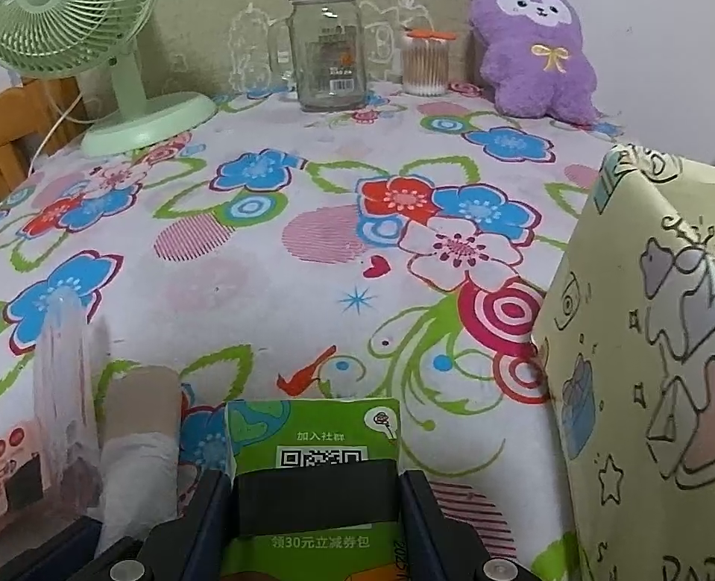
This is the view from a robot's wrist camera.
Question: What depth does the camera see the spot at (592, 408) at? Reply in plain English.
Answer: The spot at (592, 408) has a depth from the camera of 117 millimetres.

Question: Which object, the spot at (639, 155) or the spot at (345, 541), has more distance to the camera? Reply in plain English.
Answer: Between the spot at (639, 155) and the spot at (345, 541), the one lying at greater depth is the spot at (639, 155).

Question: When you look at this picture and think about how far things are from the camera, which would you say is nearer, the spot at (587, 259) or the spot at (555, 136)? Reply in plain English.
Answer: Of the two, the spot at (587, 259) and the spot at (555, 136), the one nearest the camera is the spot at (587, 259).

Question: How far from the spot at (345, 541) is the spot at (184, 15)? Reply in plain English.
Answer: In the real scene, the spot at (184, 15) and the spot at (345, 541) are separated by 635 millimetres, point to point.

